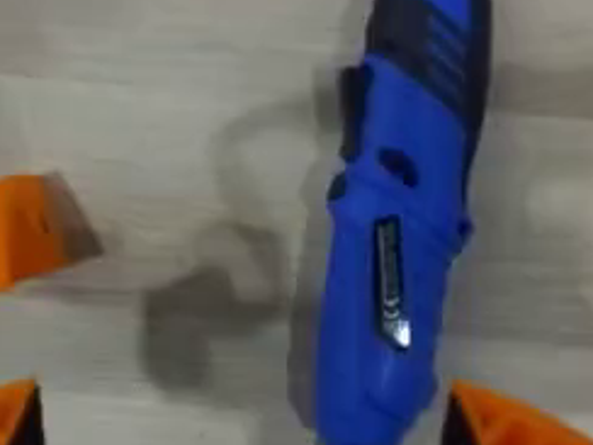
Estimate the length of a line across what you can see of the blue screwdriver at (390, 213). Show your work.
Physical span ≈ 5.3 cm
Endpoints: (329, 207), (469, 222)
Span in pixels = √((469 − 329)² + (222 − 207)²) = 141 px
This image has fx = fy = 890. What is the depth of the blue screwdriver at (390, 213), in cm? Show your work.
Depth = focal length × physical span ÷ span in pixels = 890 × 5.3 ÷ 141 = 33.5 cm
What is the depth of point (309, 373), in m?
0.383
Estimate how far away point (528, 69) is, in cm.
35.5
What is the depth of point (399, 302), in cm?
33.0
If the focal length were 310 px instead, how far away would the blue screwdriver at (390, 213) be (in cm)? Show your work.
Depth = focal length × physical span ÷ span in pixels = 310 × 5.3 ÷ 141 = 11.7 cm
